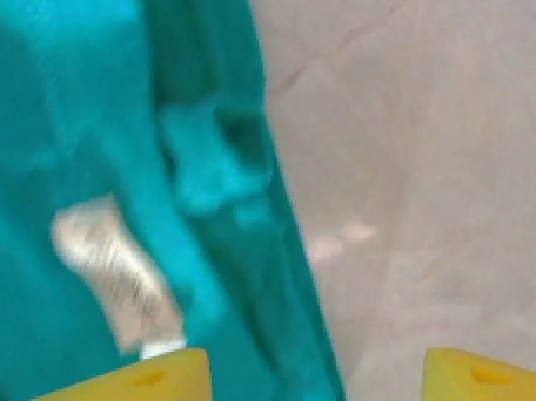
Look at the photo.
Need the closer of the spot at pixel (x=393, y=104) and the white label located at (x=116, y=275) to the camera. The white label located at (x=116, y=275)
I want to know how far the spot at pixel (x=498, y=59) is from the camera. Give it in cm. 17 cm
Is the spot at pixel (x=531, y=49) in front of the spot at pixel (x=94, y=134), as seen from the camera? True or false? False
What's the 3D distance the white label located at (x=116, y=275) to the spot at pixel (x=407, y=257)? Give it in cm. 10 cm
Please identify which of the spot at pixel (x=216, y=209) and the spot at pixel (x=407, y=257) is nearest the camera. The spot at pixel (x=216, y=209)
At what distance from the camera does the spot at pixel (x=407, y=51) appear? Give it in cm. 16 cm
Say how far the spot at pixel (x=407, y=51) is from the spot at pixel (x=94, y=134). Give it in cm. 10 cm
